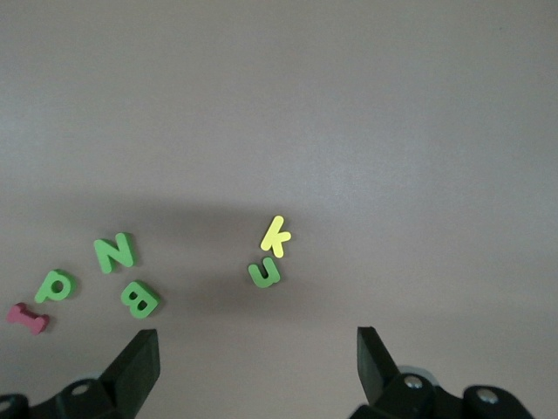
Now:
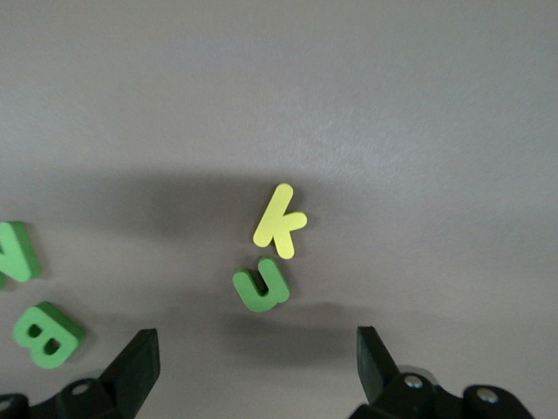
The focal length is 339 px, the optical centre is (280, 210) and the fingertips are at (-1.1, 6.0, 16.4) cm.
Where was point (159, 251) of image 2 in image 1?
[204, 251]
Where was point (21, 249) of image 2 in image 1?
[129, 248]
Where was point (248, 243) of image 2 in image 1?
[258, 248]
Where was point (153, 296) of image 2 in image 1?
[200, 277]
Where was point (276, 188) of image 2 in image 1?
[274, 218]
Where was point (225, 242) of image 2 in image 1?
[243, 247]
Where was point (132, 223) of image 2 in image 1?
[189, 234]
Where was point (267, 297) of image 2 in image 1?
[267, 279]
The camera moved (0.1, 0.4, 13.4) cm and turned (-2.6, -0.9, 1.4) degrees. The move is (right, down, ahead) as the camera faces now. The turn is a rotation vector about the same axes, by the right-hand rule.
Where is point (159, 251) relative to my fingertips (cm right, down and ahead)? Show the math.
In image 1: (204, 251)
Lens distortion: small
With the camera's turn undone = (204, 251) rotated by (2.6, 0.9, -1.4) degrees = (211, 237)
Disparity in x = 211 - 159 = 52 px
Pixels from centre = 211 - 280 = -69 px
Depth = (focal length * move right - pixels from centre * move ahead) / disparity = (339 * 0.1 - (-69) * 13.4) / 52 = (33.9 - (-924.6)) / 52 = 958.5 / 52 = 18.4 cm
Right of the camera = (x - centre x) * depth / focal length = (159 - 280) * 18.4 / 339 = -6.6 cm
Down from the camera = (y - centre y) * depth / focal length = (251 - 210) * 18.4 / 339 = 2.2 cm
Offset = (right, down, depth) - fingertips = (-6.6, 2.2, 18.4) - (-1.1, 6.0, 16.4) = (-5.5, -3.8, 2.0) cm
Between the fingers? no
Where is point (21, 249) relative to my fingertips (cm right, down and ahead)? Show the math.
In image 1: (129, 248)
Lens distortion: small
With the camera's turn undone = (129, 248) rotated by (2.6, 0.9, -1.4) degrees = (137, 236)
Disparity in x = 137 - 21 = 116 px
Pixels from centre = 137 - 280 = -143 px
Depth = (focal length * move right - pixels from centre * move ahead) / disparity = (339 * 0.1 - (-143) * 13.4) / 116 = (33.9 - (-1916.2)) / 116 = 1950.1 / 116 = 16.8 cm
Right of the camera: about -13.0 cm
Down from the camera: about 1.9 cm
Offset = (right, down, depth) - fingertips = (-13.0, 1.9, 16.8) - (-1.1, 6.0, 16.4) = (-11.9, -4.1, 0.4) cm
Between the fingers? no
